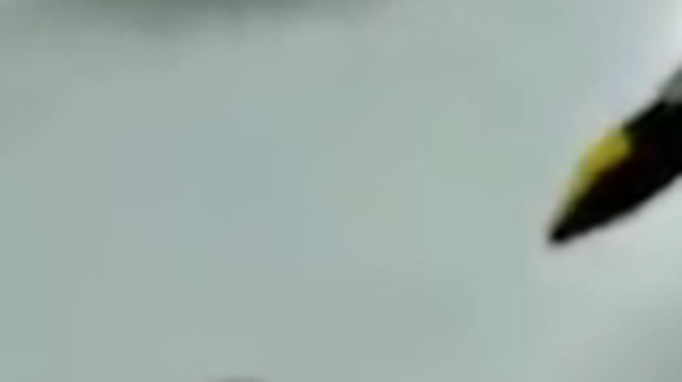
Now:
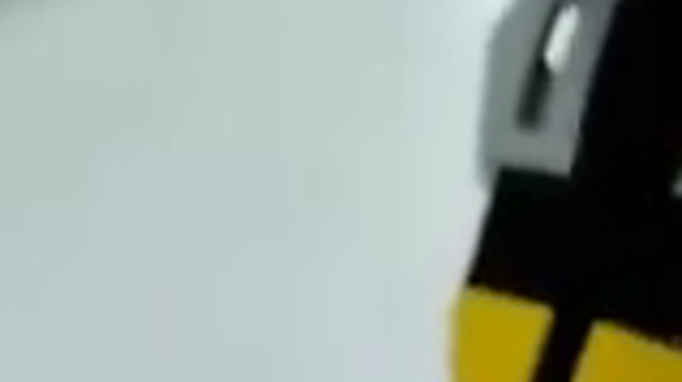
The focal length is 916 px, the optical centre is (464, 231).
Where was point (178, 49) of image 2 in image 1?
[353, 105]
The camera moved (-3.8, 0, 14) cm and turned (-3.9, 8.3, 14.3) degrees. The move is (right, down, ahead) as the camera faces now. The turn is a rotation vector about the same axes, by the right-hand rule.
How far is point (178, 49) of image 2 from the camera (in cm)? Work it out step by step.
Match in image 1: (353, 105)
Lens distortion: too large to triangulate
Depth: about 45.3 cm
